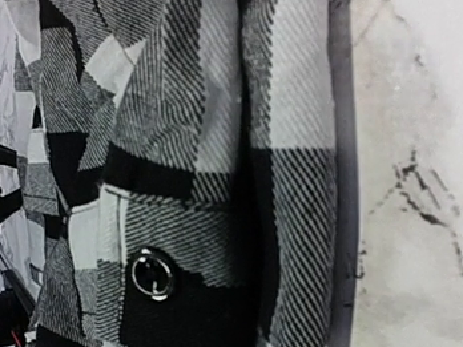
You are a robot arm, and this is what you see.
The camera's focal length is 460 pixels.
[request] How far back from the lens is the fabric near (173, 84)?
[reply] I'd say 8.2 centimeters.
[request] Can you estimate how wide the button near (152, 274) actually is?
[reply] Somewhere near 1.1 centimeters.
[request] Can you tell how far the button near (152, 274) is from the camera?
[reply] Approximately 10.1 centimeters.
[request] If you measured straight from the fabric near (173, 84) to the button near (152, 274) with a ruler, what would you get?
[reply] Approximately 4.2 centimeters.
